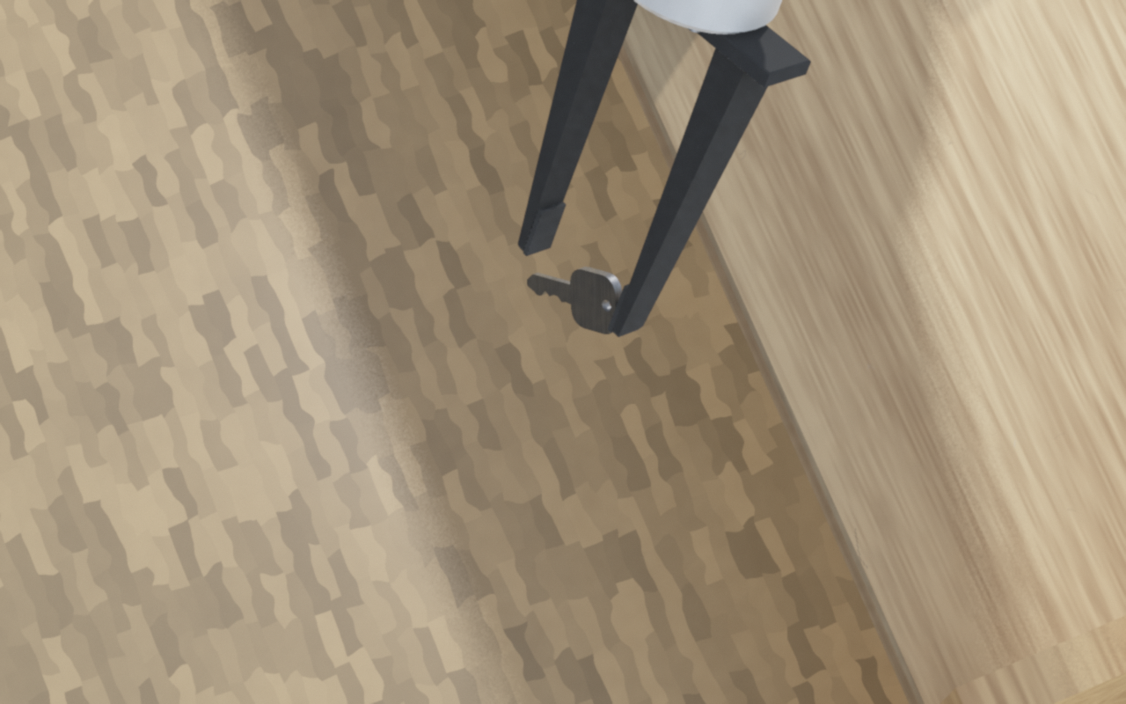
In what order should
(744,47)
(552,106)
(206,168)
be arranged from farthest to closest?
(206,168)
(552,106)
(744,47)

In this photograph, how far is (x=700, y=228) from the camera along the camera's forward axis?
1.354 meters

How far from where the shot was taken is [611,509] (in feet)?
6.634

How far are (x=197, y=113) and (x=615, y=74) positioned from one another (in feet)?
0.978

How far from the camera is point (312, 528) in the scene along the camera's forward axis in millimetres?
2020

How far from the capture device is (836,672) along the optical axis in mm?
1994

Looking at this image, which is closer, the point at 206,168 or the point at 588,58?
the point at 588,58

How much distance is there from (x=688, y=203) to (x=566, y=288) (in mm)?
73

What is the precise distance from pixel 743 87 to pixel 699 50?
0.432 m

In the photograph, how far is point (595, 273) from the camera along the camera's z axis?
100.7 cm

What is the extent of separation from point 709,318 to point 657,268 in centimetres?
107.3

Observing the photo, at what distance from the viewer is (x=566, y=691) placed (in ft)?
6.537

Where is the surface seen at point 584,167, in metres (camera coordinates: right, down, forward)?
(0.015, -0.130, 2.081)

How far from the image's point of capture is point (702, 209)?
97.4cm

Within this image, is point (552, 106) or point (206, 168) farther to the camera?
point (206, 168)

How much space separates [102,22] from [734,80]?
1251 mm

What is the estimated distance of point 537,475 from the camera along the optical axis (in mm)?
2028

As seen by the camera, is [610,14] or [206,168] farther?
[206,168]

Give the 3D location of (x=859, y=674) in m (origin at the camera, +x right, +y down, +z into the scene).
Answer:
(0.200, 0.218, 1.994)

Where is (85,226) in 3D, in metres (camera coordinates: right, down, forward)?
(-0.336, -0.088, 2.072)

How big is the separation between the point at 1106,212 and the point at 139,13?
963 millimetres

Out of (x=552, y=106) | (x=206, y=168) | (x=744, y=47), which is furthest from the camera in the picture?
(x=206, y=168)

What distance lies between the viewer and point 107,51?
2.103m
